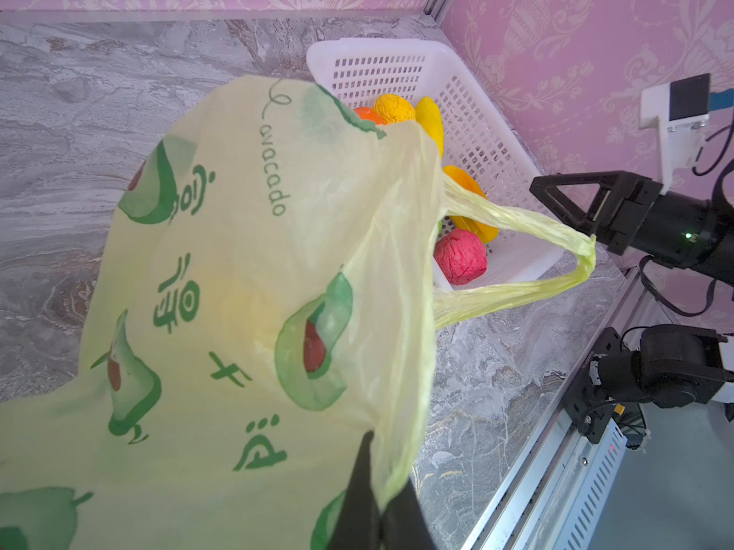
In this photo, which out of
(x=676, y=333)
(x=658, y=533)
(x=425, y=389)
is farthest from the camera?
(x=658, y=533)

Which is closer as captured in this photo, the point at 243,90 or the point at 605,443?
the point at 243,90

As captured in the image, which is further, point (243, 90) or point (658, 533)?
point (658, 533)

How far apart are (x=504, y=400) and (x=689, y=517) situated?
0.357 metres

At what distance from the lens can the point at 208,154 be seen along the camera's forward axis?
0.140m

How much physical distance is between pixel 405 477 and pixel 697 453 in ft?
2.444

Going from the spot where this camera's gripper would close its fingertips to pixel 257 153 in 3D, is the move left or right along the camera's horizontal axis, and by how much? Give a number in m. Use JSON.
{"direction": "left", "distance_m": 0.048}

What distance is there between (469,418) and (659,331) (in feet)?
0.894

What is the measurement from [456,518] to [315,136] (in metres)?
0.380

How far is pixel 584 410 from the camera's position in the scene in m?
0.436

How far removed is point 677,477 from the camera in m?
0.468

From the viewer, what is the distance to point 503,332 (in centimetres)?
44.5

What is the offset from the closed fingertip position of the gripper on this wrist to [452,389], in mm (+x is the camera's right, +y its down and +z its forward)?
(103, 84, 289)

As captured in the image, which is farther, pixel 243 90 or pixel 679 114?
pixel 679 114

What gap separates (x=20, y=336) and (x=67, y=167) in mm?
156

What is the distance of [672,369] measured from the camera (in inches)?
13.75

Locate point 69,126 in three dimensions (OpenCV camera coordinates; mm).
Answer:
(-307, -144, 333)

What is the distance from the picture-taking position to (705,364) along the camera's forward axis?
1.121 feet

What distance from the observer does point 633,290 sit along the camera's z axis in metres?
0.609

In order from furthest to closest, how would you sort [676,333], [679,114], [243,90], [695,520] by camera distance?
[695,520], [676,333], [679,114], [243,90]

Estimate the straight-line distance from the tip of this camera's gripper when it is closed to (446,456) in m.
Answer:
0.307

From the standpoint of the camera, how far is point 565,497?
0.386 metres

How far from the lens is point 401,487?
0.070 metres

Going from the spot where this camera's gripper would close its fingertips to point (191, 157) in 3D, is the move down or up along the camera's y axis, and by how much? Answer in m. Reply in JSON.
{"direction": "up", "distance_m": 0.100}

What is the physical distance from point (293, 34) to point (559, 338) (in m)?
0.635

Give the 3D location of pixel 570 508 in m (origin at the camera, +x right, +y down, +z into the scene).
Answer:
(0.259, 0.276, 0.383)

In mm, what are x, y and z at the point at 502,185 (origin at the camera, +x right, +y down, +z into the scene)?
(212, -130, 470)
